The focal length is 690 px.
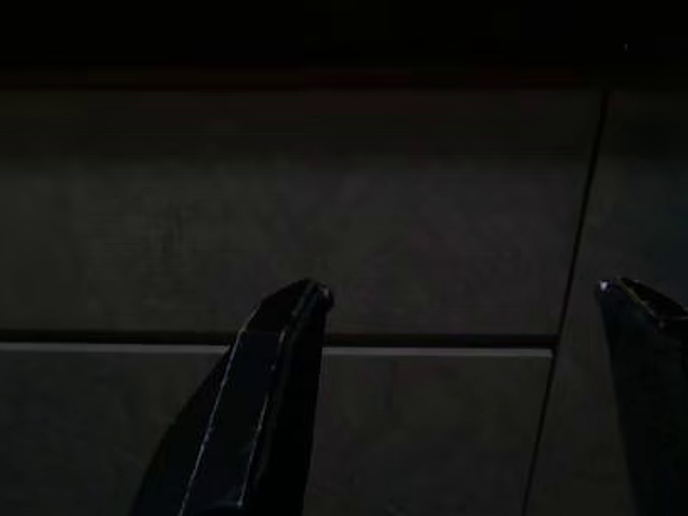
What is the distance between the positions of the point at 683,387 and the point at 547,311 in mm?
322

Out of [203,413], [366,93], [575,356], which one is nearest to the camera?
[203,413]

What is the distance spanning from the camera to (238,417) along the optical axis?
0.08 metres

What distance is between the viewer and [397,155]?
332 millimetres

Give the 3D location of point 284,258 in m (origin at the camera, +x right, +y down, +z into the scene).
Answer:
(-0.032, 0.000, 0.380)

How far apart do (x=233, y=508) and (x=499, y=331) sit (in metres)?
0.35

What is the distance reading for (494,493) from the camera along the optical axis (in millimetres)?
508

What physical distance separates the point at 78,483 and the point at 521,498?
0.33m

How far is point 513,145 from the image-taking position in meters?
0.32

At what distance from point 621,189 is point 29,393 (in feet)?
1.28

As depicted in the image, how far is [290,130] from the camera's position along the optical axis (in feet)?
1.08

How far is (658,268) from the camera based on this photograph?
1.183ft

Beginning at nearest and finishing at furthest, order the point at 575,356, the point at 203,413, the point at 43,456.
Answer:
the point at 203,413, the point at 575,356, the point at 43,456

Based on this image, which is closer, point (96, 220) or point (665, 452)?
point (665, 452)

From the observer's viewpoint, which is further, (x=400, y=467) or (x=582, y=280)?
(x=400, y=467)

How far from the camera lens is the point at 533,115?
0.31m

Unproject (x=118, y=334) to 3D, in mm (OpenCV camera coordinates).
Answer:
(-134, 46, 431)

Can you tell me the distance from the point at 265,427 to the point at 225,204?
0.966 feet

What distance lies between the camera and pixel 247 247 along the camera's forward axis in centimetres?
37.7

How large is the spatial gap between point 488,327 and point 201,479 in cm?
34.7

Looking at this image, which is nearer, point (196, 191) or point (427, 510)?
point (196, 191)

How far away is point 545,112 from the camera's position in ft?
1.01

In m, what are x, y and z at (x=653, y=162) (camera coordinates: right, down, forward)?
(0.150, -0.046, 0.318)
